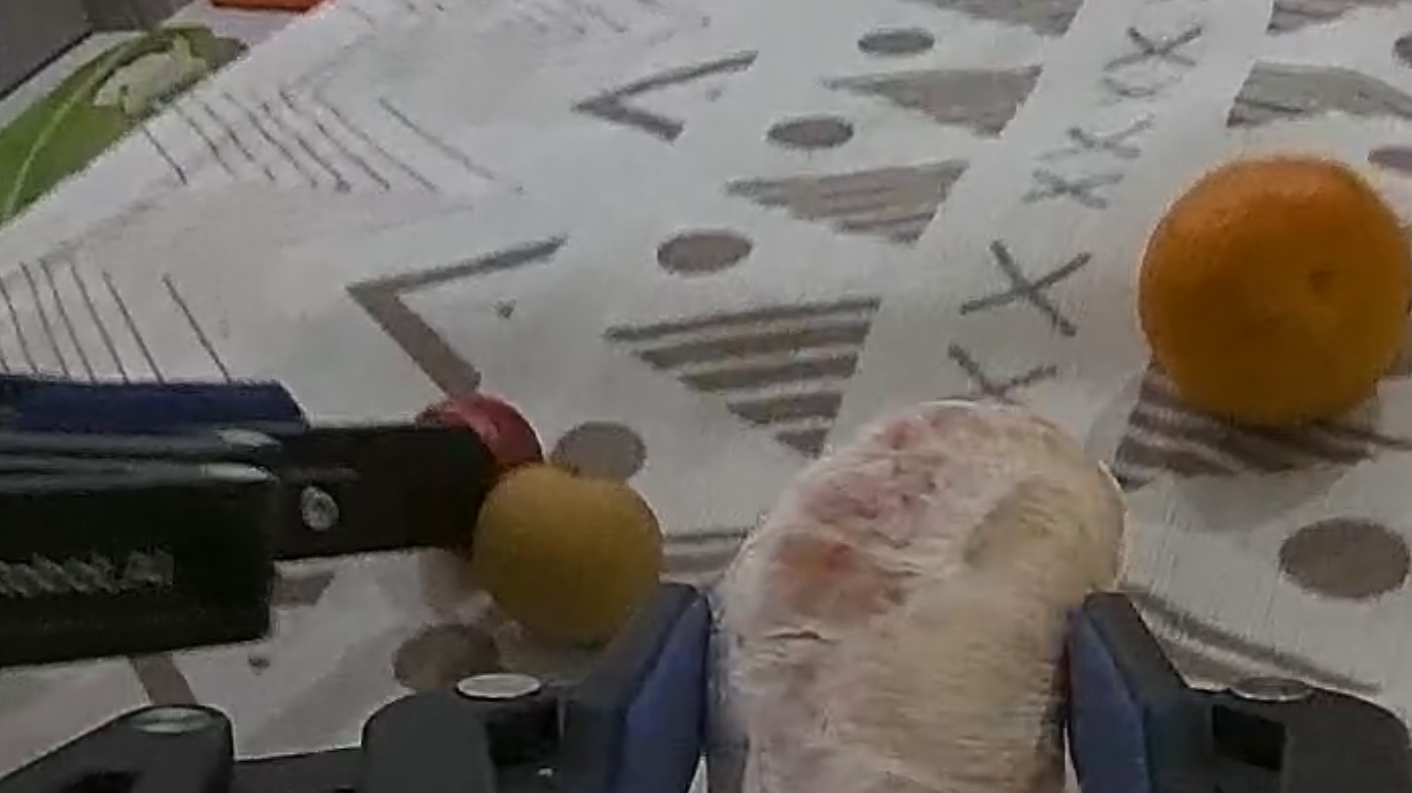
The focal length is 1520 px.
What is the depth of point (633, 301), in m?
0.274
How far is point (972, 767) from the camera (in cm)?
11.0
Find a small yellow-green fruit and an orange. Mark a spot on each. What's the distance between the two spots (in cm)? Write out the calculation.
Small yellow-green fruit: pixel (567, 552), depth ≈ 21.1 cm
Orange: pixel (1277, 286), depth ≈ 21.4 cm
Gap in the image plane ≈ 10.9 cm
Depth gap = 21.4 − 21.1 = 0.3 cm
Total distance = √(gap in the image plane² + depth gap²) = √(10.9² + 0.3²) = 10.9 cm
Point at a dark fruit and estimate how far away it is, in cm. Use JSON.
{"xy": [500, 424], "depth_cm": 23.4}
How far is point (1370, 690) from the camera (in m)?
0.185
